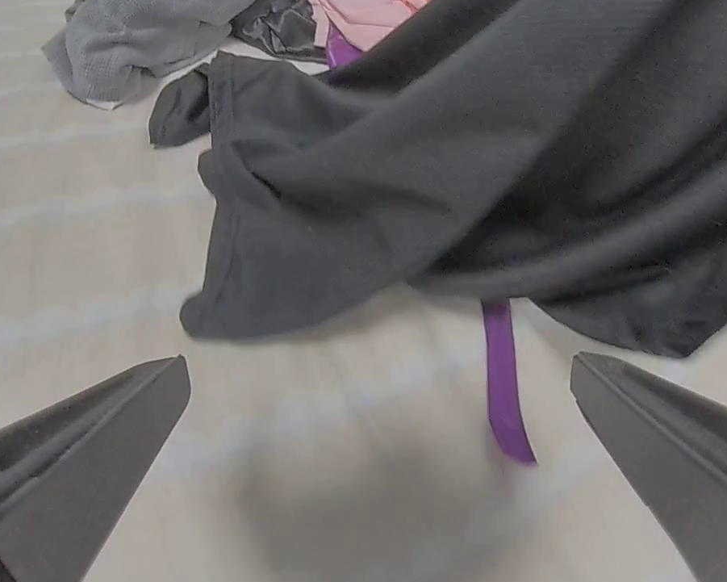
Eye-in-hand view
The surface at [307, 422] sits 18.8 cm from the camera.
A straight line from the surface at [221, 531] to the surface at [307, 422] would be 5.7 cm long.
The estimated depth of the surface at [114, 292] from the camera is 20.0 cm.
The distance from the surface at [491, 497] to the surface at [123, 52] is 36.0 cm.
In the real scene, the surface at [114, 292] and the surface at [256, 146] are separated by 11.5 cm, point to point.
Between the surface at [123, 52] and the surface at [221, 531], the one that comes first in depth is the surface at [221, 531].
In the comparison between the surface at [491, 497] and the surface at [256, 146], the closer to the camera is the surface at [491, 497].
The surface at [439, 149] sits 17.3 cm from the camera.
